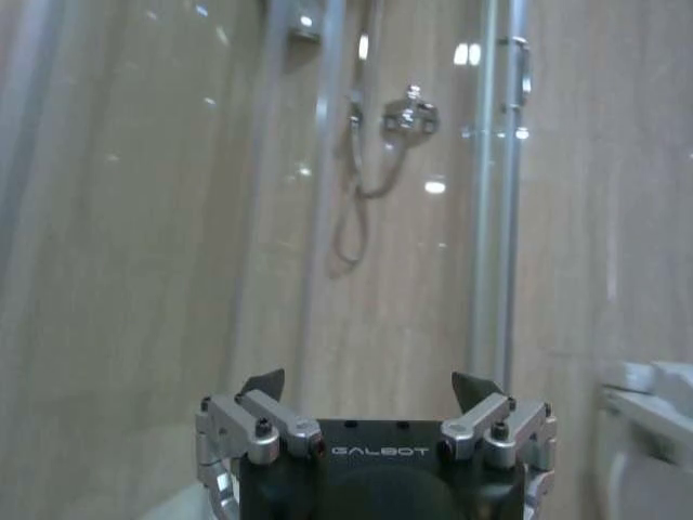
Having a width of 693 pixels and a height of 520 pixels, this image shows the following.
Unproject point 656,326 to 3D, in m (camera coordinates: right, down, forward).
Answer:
(0.994, 0.149, 1.133)

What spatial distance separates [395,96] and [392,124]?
0.296 ft

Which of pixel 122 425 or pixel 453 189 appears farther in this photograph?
pixel 453 189

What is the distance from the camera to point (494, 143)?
47.28 inches

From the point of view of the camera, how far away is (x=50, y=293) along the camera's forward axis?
554 mm

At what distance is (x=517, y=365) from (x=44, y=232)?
1218 mm

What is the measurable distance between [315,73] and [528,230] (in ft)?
3.05

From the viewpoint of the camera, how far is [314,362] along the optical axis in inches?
48.45

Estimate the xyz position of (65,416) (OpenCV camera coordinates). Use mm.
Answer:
(-485, 193, 594)

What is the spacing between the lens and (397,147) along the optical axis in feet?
4.36

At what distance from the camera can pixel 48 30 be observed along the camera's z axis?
539 mm

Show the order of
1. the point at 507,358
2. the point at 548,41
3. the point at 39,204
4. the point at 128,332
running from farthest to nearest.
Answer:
the point at 548,41, the point at 507,358, the point at 128,332, the point at 39,204

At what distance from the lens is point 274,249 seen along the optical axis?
130.9 cm

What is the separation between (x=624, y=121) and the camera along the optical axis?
1.25 meters

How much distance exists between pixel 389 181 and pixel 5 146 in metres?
1.03

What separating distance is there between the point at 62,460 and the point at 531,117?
1.48m

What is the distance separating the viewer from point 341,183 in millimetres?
1327

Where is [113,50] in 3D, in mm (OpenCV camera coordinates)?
(-438, -297, 643)

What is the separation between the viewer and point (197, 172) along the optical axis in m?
0.97

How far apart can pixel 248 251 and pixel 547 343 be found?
107.0 centimetres

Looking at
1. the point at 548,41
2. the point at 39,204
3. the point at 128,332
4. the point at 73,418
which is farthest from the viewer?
the point at 548,41

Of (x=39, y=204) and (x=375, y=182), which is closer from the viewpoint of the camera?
(x=39, y=204)

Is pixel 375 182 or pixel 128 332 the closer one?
pixel 128 332
